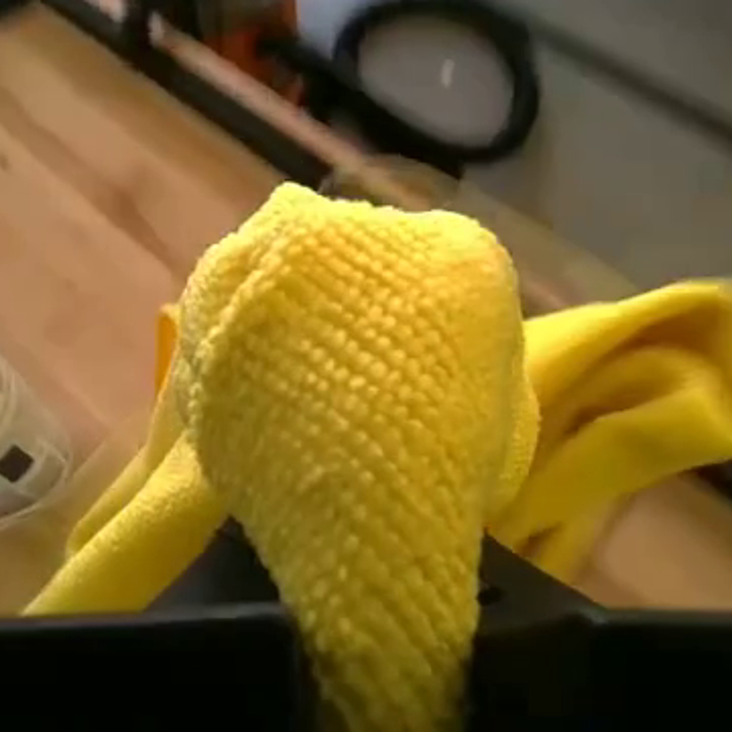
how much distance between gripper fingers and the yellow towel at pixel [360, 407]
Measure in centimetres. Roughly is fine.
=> 5 centimeters
